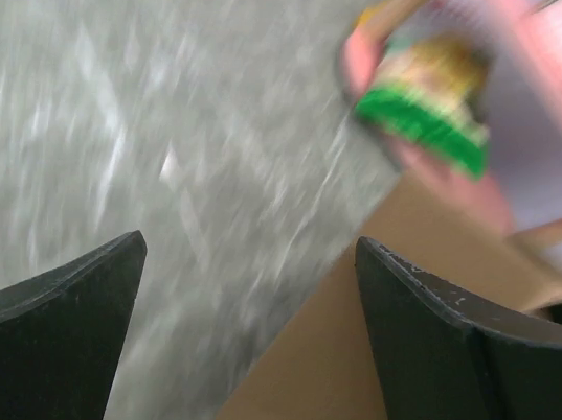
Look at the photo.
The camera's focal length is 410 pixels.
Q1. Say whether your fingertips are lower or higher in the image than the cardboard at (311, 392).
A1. higher

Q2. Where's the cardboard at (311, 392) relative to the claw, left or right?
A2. right

